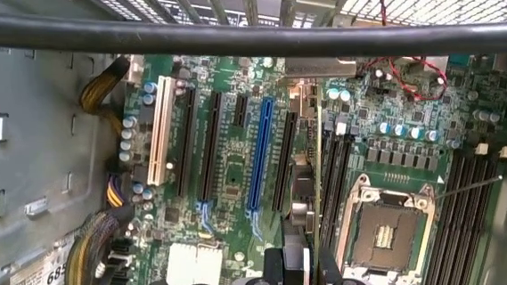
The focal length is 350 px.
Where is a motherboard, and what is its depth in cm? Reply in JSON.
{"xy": [221, 146], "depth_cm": 28.9}
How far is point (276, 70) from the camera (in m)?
0.281
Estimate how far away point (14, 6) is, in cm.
16.3
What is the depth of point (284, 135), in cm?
27.9
